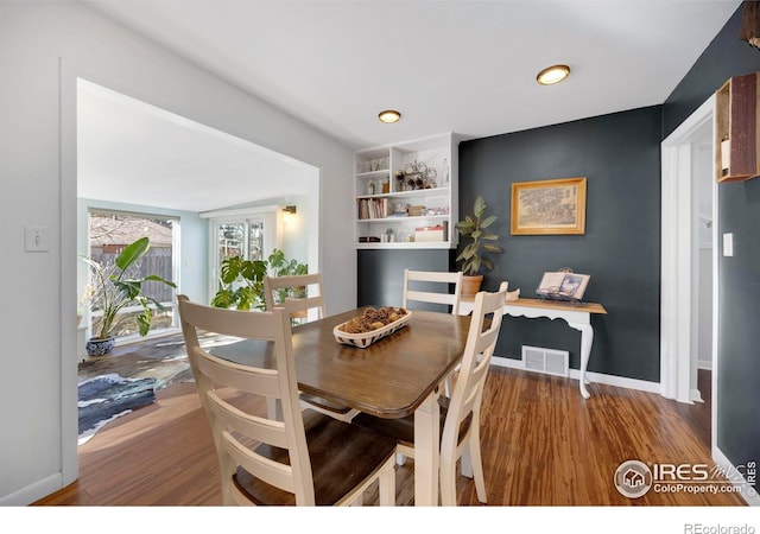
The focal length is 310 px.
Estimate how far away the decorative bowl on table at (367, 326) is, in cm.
138.0
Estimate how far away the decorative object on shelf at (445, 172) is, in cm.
336.8
